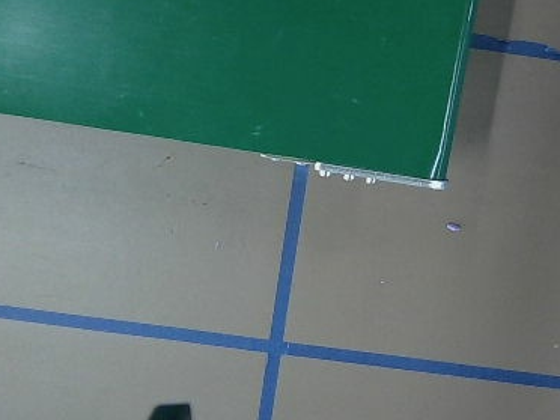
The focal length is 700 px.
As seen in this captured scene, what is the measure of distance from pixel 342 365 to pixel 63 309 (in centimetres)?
20.6

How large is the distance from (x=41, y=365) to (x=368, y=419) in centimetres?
24.4

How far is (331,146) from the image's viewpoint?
1.342 feet

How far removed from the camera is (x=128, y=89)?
412 mm

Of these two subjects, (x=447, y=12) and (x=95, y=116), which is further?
(x=95, y=116)

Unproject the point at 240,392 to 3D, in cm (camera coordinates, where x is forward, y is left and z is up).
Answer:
(53.5, 2.9, -13.5)

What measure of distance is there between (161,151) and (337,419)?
238mm

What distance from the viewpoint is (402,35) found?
0.391 m

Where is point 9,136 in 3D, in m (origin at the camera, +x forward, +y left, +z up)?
(0.499, 0.185, 0.052)

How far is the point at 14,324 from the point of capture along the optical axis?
534 millimetres

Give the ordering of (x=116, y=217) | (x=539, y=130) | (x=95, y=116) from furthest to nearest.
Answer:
1. (x=116, y=217)
2. (x=539, y=130)
3. (x=95, y=116)

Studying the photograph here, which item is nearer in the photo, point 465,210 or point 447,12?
point 447,12

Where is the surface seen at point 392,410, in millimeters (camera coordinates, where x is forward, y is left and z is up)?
(530, -85, -150)

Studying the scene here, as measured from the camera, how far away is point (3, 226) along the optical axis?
516 millimetres

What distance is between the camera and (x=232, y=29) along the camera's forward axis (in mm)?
398

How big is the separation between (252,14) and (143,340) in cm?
26.0

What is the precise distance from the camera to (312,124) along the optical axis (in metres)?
0.407

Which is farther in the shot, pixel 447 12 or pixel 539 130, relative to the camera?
pixel 539 130

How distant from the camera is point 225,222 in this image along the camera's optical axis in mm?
503

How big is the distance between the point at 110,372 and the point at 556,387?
1.087 ft

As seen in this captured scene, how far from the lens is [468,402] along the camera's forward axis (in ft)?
1.721

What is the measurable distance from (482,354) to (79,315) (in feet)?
0.972

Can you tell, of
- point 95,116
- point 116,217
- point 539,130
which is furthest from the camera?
point 116,217
